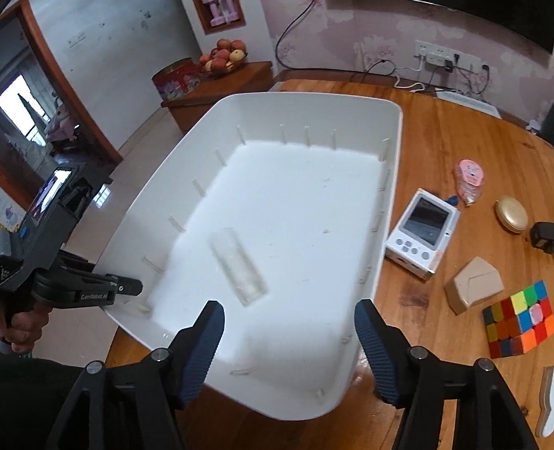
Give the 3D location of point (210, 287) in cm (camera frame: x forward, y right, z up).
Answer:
(25.9, -7.4, -6.8)

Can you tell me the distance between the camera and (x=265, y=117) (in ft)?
1.09

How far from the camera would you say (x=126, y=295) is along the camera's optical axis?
0.23 m

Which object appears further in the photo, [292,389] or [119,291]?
[119,291]

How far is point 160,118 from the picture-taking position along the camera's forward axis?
7.024 ft

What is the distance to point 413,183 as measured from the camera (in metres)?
0.28

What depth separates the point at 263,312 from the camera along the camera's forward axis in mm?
230

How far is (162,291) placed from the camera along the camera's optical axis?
0.880ft

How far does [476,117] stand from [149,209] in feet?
1.89

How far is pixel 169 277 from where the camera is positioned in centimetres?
27.7

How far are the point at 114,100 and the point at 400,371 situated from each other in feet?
8.26

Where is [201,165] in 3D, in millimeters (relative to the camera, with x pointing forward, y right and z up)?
(314, -102, 80)

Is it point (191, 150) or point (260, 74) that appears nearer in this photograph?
point (191, 150)

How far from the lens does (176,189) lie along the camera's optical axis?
0.929 feet

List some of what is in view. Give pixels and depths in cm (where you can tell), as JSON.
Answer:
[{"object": "gold round case", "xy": [511, 214]}, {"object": "black charger", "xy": [547, 237]}, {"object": "large white bin", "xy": [390, 150]}, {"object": "clear plastic box", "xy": [238, 265]}, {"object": "colour cube", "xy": [519, 323]}, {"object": "beige block", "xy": [473, 283], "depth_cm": 17.2}]

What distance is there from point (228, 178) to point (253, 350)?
0.23 metres

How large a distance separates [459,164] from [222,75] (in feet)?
4.09

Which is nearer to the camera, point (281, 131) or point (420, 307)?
point (420, 307)
